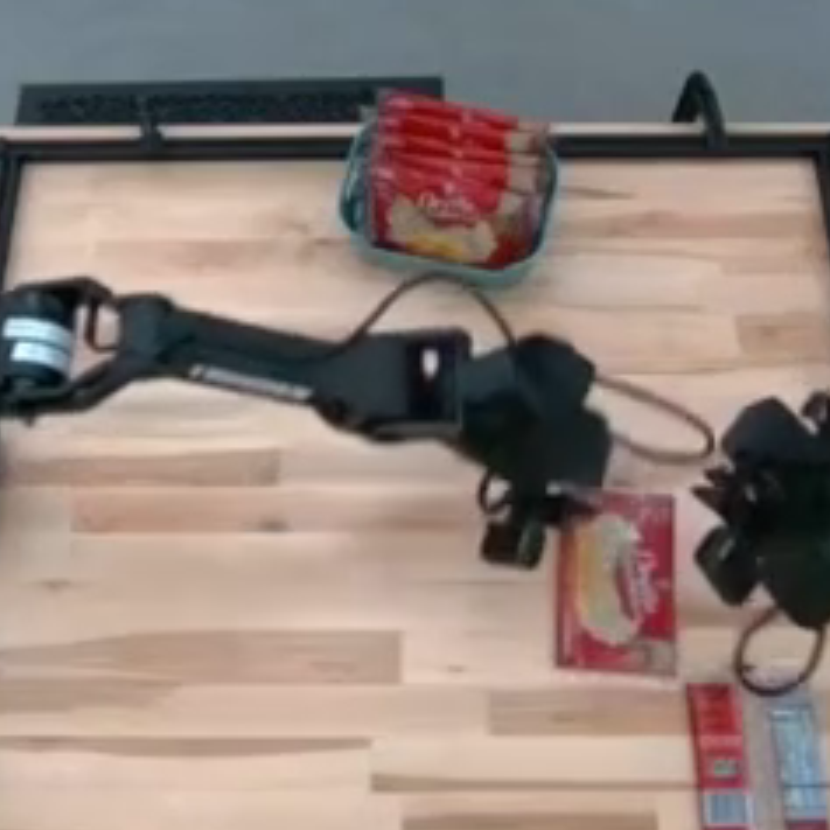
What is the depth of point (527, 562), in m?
0.86
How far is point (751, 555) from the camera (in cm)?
80.9
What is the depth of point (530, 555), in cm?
86.7
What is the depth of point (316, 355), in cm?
78.2
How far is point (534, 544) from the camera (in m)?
0.87
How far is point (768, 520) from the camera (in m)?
0.83
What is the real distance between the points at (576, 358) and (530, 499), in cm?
12.0
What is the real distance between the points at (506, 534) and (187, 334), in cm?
31.3
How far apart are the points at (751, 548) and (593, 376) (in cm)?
18.6
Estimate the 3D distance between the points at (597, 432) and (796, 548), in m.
0.18
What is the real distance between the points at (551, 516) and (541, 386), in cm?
15.5
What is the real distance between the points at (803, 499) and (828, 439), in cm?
9.0
